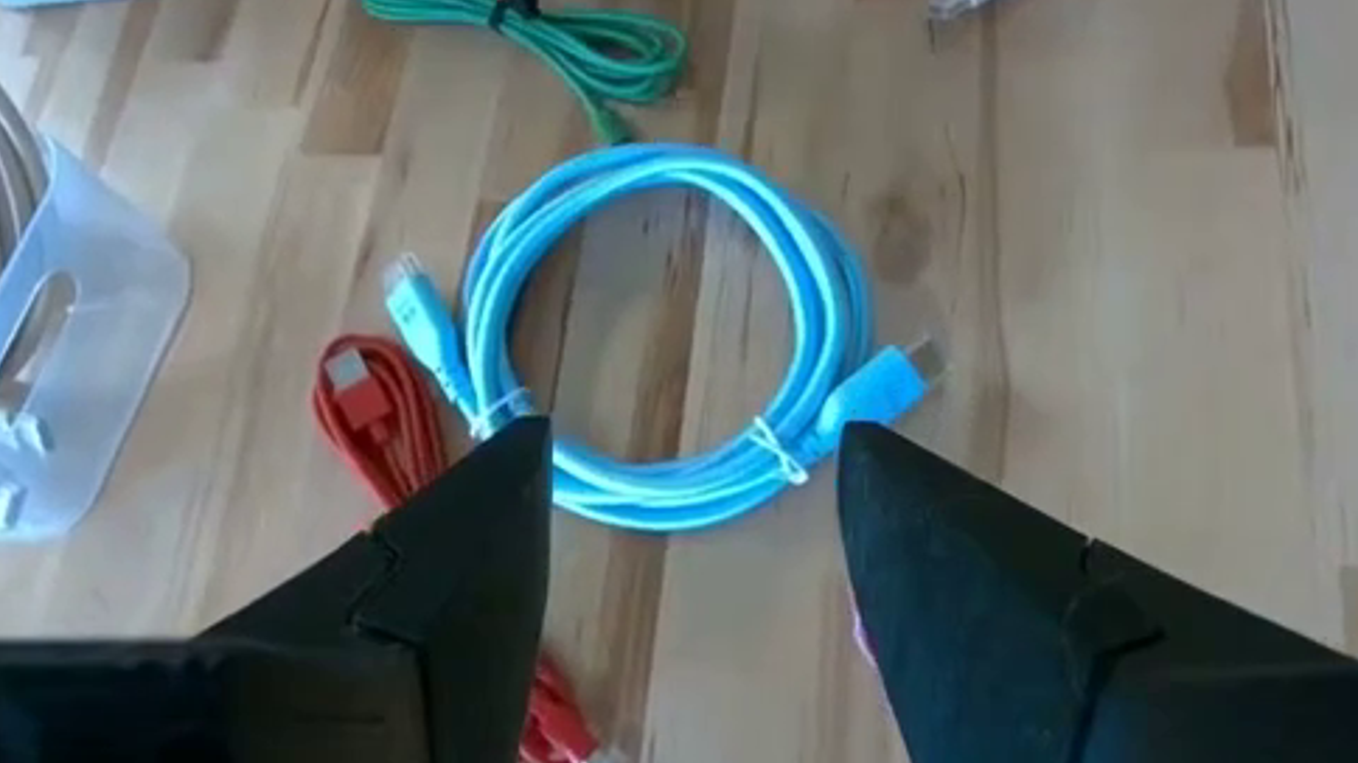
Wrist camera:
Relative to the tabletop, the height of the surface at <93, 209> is 5.6 cm.
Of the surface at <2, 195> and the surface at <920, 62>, the surface at <920, 62> is lower.
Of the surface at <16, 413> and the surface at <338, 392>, the surface at <338, 392> is lower.
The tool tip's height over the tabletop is 17.9 cm.
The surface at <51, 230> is 7.1 cm above the tabletop.
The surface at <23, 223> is 7.0 cm above the tabletop.
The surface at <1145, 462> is 0.0 cm above the tabletop.
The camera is 28.8 cm above the tabletop.
